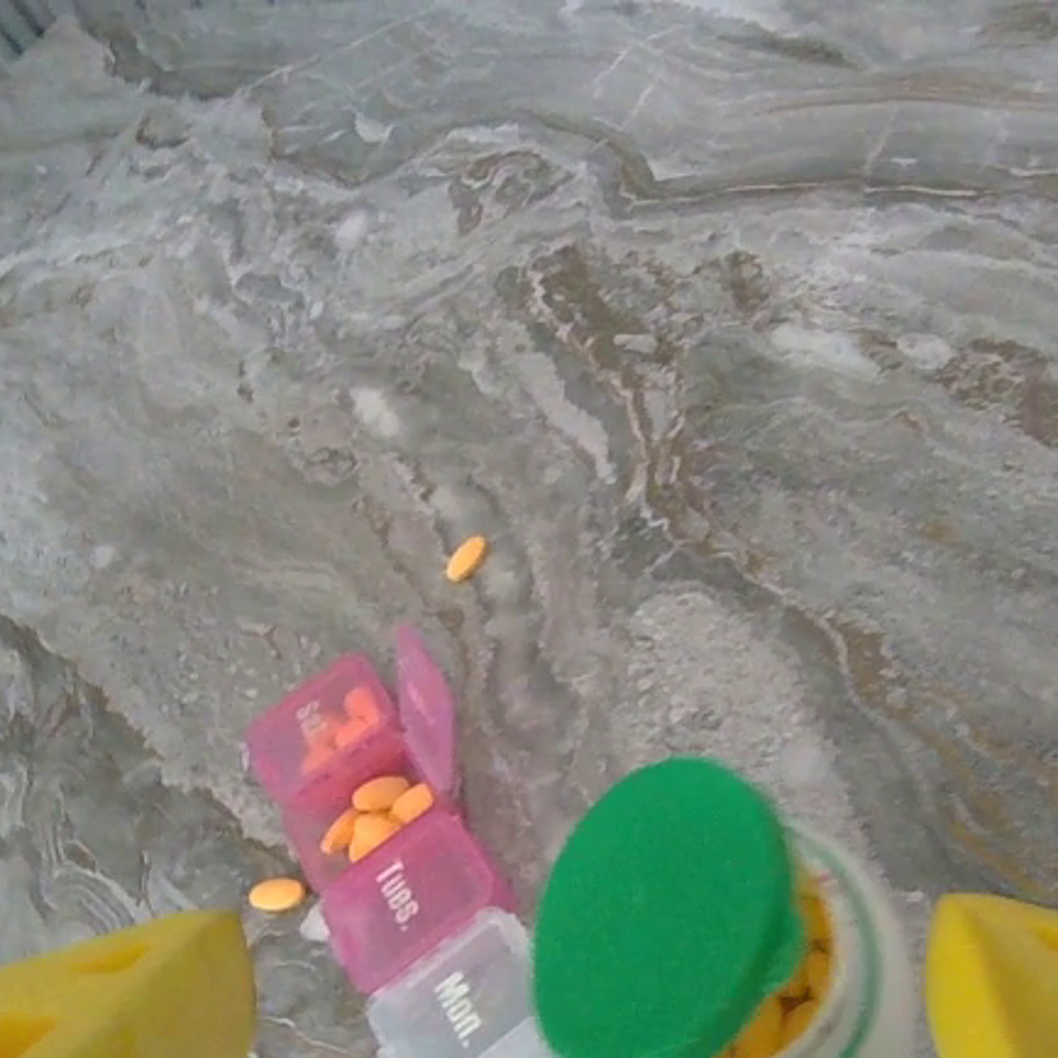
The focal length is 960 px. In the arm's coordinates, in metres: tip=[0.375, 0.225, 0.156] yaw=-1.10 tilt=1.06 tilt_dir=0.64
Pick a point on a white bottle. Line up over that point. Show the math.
White bottle: at (819, 1027)
Spot straight below the gripper: (636, 987)
Error right in the picture: about 0.020 m
Error up in the picture: about -0.003 m
Picture right, in the arm's axes = (cos(yaw), sin(yaw)) = (cos(-1.10), sin(-1.10)) = (0.454, -0.891)
Picture up, in the arm's axes = (-sin(yaw), cos(yaw)) = (0.891, 0.454)
Move = error right * picture right + error up * picture up = 0.020 * (0.454, -0.891) + (-0.003) * (0.891, 0.454) = (0.006, -0.019) m
Goal = tip + move = (0.375, 0.225) + (0.006, -0.019) = (0.381, 0.206) m
Length of the move = sqrt(0.006^2 + (-0.019)^2) = 0.01992 m
Already lined up (within 0.02 m)? 0.01992 < 0.02, so yes
